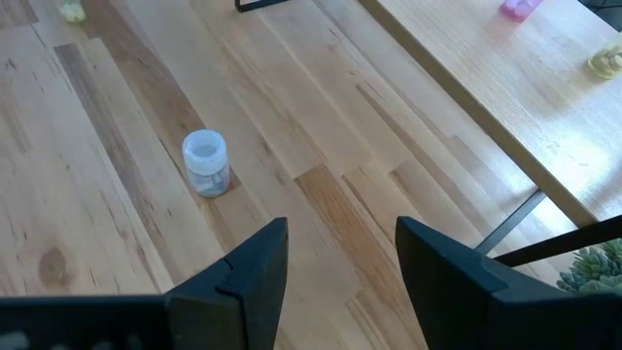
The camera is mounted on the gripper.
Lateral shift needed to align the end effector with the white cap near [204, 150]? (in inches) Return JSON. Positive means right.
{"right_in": -3.8}
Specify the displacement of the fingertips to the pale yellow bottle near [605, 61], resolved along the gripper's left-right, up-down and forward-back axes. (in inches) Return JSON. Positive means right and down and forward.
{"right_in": 7.9, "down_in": -2.1, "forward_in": 5.9}
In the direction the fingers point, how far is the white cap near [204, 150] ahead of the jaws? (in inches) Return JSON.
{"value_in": 5.3}
